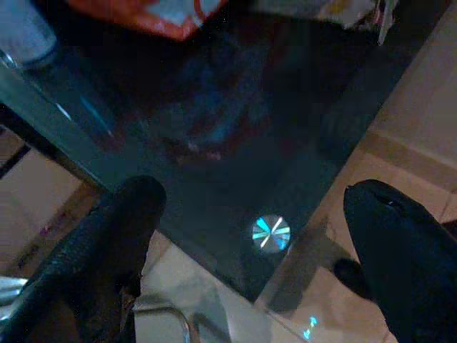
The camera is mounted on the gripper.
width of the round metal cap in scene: 0.03 m
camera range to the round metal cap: 0.22 m
